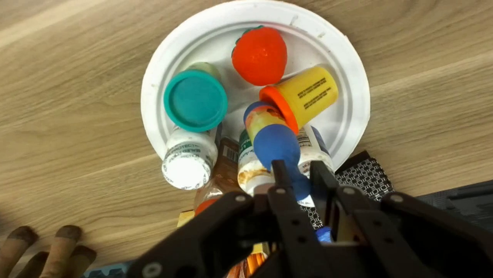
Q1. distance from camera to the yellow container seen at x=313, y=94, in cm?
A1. I'd say 23.0 centimetres.

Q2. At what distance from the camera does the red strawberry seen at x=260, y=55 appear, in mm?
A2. The red strawberry seen at x=260, y=55 sits about 218 millimetres away.

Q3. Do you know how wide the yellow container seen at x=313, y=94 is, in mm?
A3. Looks like 38 millimetres.

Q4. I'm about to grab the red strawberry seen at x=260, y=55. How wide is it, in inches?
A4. Something like 1.8 inches.

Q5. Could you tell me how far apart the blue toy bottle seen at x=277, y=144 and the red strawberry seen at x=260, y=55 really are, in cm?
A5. roughly 7.5 centimetres

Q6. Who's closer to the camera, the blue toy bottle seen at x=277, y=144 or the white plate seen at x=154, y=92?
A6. The blue toy bottle, I think.

